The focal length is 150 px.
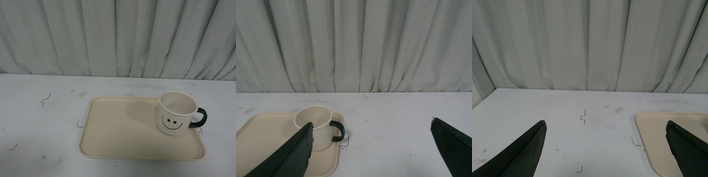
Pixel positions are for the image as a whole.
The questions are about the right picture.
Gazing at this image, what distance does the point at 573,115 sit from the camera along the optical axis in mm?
487

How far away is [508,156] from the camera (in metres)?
0.067

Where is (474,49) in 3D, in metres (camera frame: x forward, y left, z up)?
(0.502, 0.398, 0.140)

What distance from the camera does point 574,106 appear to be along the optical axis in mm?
525

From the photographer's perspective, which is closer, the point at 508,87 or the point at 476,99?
the point at 476,99

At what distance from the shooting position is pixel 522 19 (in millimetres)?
446

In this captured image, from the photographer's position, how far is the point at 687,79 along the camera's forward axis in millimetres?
561

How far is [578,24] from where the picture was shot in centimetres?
45.5

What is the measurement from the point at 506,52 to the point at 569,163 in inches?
17.02

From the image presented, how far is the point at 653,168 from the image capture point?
33.2cm

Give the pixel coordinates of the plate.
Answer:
(652, 134)

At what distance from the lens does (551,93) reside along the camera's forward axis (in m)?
0.598

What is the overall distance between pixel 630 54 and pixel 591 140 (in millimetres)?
310

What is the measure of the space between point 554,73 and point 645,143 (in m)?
0.389

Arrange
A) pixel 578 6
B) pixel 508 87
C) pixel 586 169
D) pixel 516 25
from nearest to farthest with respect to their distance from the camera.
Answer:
pixel 586 169 → pixel 578 6 → pixel 516 25 → pixel 508 87

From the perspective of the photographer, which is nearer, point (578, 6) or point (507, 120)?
point (578, 6)

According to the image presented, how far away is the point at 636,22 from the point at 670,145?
1.403ft

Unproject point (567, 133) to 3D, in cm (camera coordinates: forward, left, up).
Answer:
(41.9, 6.5, -12.3)
